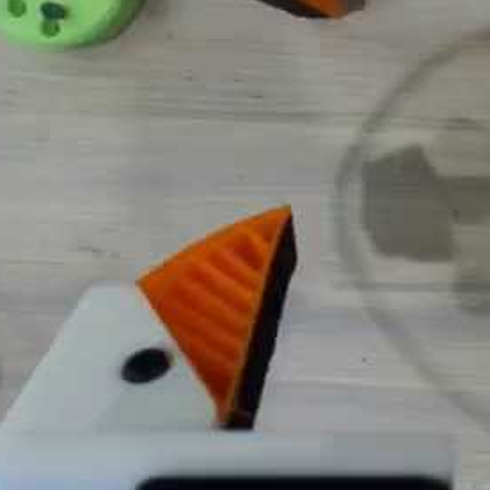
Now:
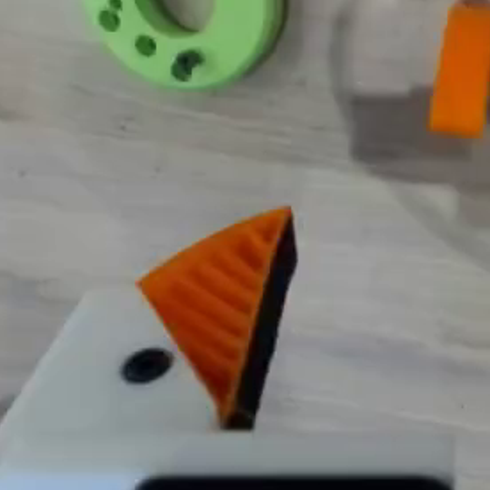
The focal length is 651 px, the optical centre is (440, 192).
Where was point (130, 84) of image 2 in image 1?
[10, 56]
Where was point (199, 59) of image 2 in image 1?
[65, 14]
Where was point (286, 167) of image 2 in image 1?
[163, 121]
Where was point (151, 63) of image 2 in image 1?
[22, 22]
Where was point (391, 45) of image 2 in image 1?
out of view
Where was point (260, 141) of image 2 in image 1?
[136, 98]
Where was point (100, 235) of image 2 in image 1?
out of view
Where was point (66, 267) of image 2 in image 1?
out of view
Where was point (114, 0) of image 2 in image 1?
out of view
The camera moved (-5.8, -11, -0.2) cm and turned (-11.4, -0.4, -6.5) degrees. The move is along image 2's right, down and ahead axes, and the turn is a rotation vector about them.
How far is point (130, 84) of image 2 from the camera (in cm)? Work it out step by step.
Match in image 1: (10, 56)
Lens distortion: small
With the camera's turn undone = (10, 56) rotated by (11.4, 0.4, 6.5) degrees = (12, -138)
Shift in y = -138 - 84 = -222 px
Pixels from centre = -138 - 192 = -330 px
Depth = (focal length × move down - pixels from centre × move ahead) / shift = (651 × (-11) - (-330) × (-0.2)) / (-222) = (-7161 - 66) / (-222) = -7227 / (-222) = 32.6 cm
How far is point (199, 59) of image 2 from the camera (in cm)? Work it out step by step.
Match in image 1: (65, 14)
Lens distortion: small
With the camera's turn undone = (65, 14) rotated by (11.4, 0.4, 6.5) degrees = (71, -180)
Shift in y = -180 - 59 = -239 px
Pixels from centre = -180 - 192 = -372 px
Depth = (focal length × move down - pixels from centre × move ahead) / shift = (651 × (-11) - (-372) × (-0.2)) / (-239) = (-7161 - 74.4) / (-239) = -7235.4 / (-239) = 30.3 cm
